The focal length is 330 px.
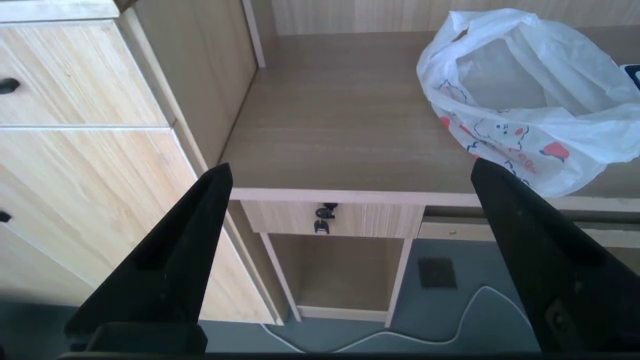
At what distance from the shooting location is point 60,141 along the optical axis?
0.41 metres

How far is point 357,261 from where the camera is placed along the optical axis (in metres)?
0.94

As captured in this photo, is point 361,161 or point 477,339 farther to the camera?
point 477,339

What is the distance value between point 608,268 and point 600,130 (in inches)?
14.46

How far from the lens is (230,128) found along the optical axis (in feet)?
1.72

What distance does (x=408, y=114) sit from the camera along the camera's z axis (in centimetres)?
52.8

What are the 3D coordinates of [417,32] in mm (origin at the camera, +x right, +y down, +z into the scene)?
(203, -321, 678)

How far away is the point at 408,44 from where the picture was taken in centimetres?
65.1

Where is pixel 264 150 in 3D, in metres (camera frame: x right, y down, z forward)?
(-0.085, -0.054, 0.498)

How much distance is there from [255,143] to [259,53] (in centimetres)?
21.2

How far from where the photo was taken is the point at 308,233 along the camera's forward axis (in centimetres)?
54.4

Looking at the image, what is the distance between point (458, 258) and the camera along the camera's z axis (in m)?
1.04

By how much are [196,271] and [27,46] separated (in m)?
0.37

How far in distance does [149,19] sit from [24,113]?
0.21 meters

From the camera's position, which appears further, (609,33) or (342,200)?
(609,33)

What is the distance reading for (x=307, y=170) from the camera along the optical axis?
0.47 m

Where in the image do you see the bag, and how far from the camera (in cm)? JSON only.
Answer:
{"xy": [531, 90], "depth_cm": 52.5}

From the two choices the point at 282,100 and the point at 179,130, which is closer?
the point at 179,130
